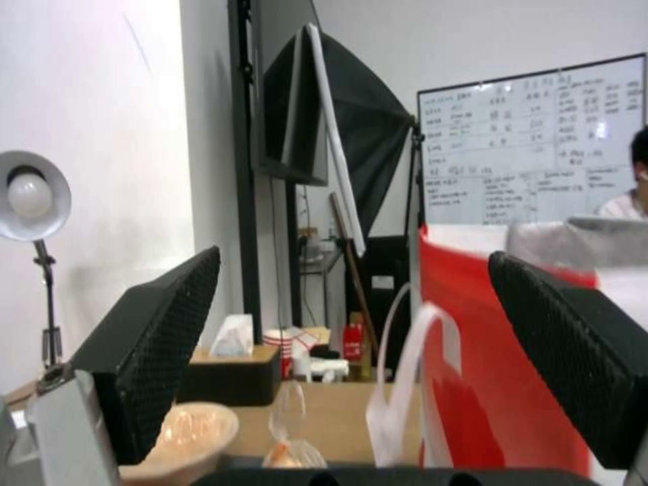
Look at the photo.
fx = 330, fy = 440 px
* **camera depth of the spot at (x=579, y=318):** 81 millimeters
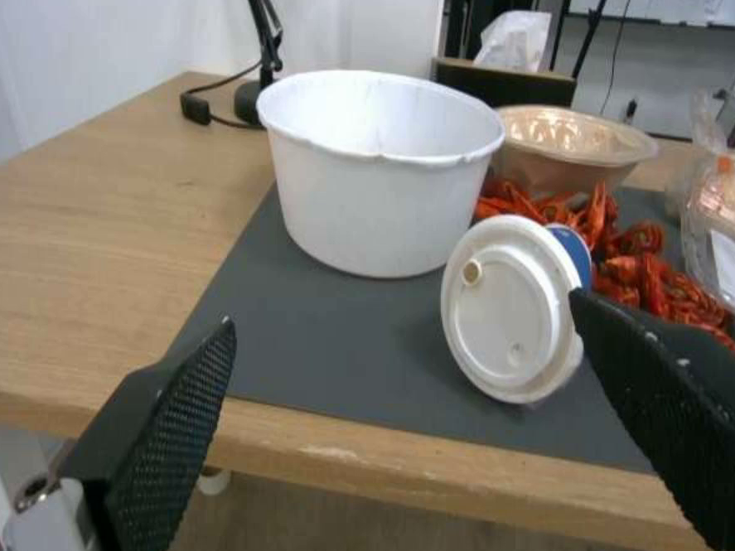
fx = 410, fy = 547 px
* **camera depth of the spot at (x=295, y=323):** 297 millimeters
